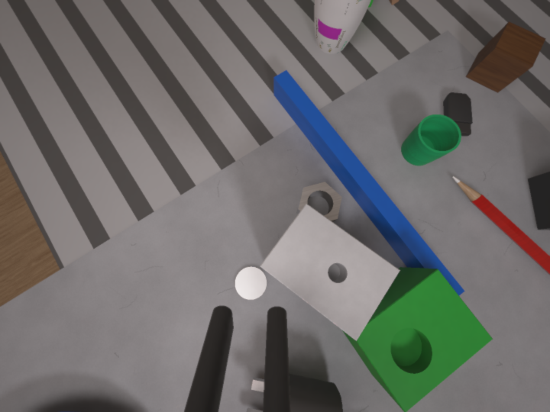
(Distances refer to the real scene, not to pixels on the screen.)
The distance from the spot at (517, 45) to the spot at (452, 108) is 6.9 cm.
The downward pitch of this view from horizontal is 77 degrees.
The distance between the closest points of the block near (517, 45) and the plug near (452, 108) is 2.5 cm.
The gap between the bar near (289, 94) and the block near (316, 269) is 3.5 cm.
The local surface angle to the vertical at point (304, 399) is 45 degrees.
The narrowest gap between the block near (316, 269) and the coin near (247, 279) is 0.5 cm.
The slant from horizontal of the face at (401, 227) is 0 degrees.
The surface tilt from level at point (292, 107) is 89 degrees.
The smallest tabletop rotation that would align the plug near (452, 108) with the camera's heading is 5 degrees.
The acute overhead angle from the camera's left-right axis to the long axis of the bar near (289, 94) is 56 degrees.
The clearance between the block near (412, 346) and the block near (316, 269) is 0.6 cm.
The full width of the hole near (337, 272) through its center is 1.0 cm.
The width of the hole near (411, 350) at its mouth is 2.5 cm.
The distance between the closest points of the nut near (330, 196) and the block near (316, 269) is 0.5 cm.
